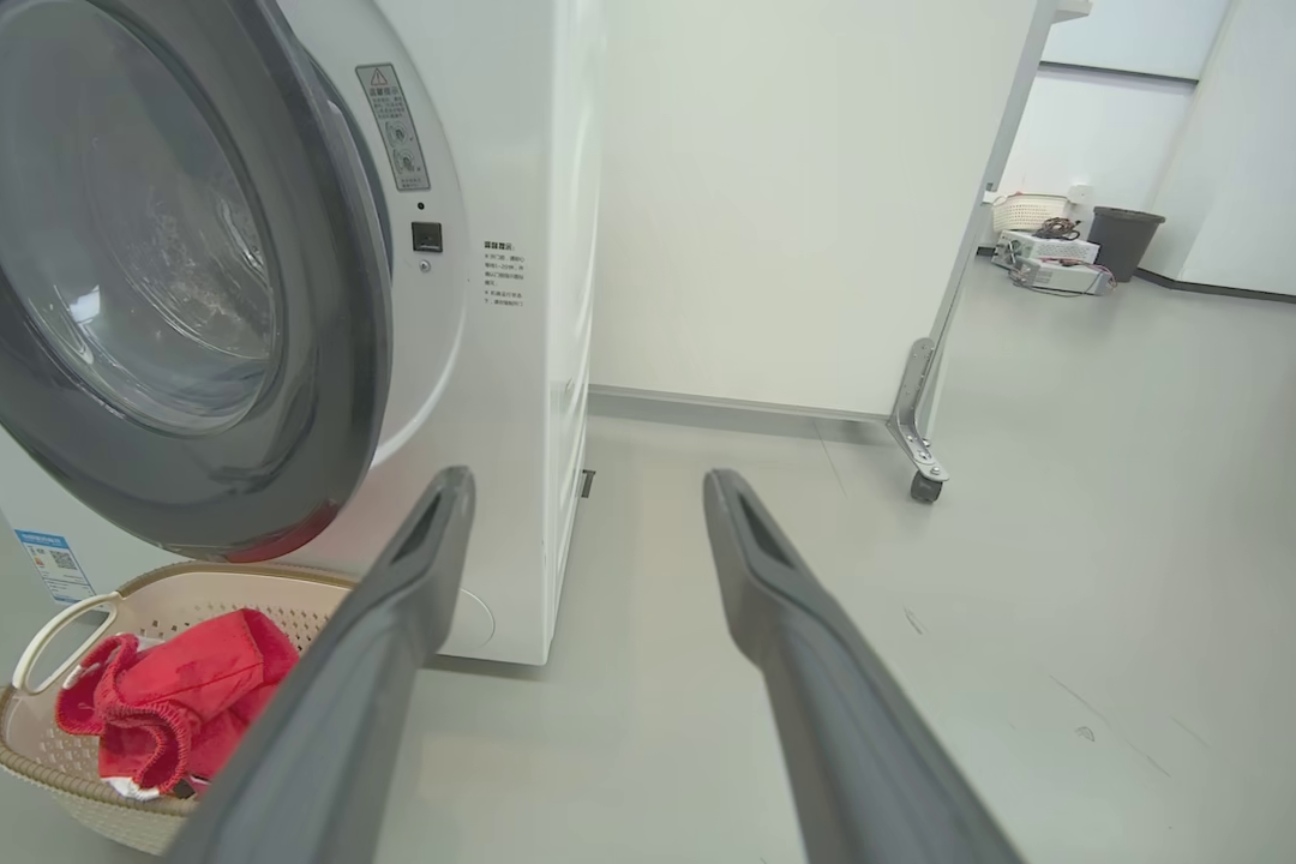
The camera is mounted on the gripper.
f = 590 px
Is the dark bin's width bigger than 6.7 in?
yes

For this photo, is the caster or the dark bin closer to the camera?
the caster

